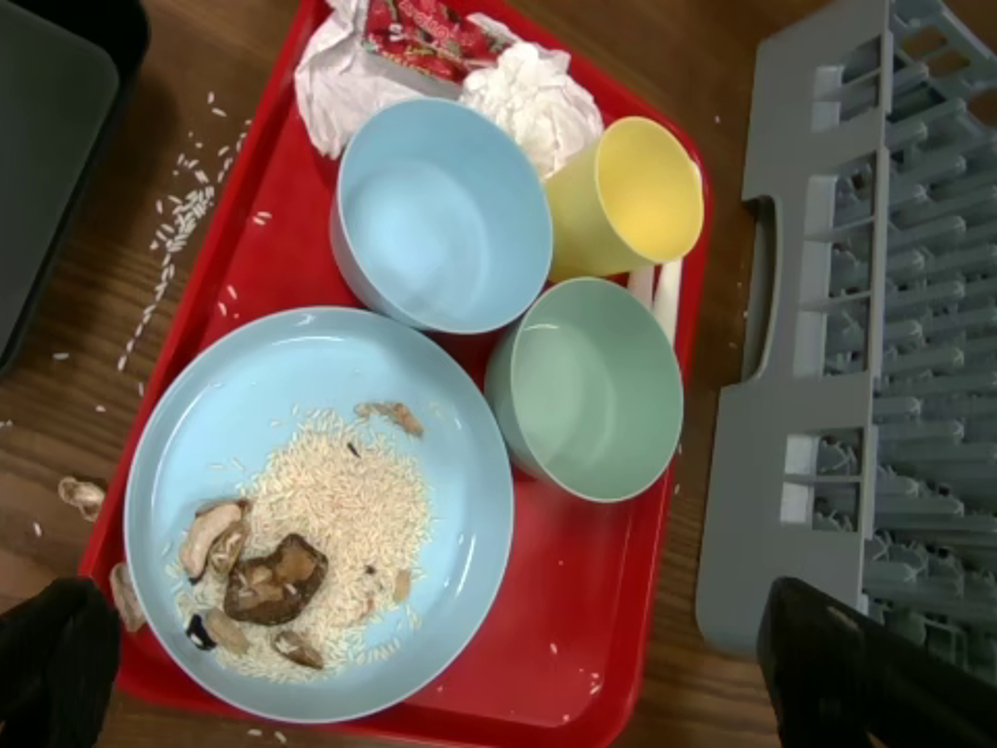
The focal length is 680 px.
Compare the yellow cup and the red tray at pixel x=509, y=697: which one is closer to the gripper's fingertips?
red tray
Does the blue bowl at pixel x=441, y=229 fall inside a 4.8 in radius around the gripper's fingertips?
no
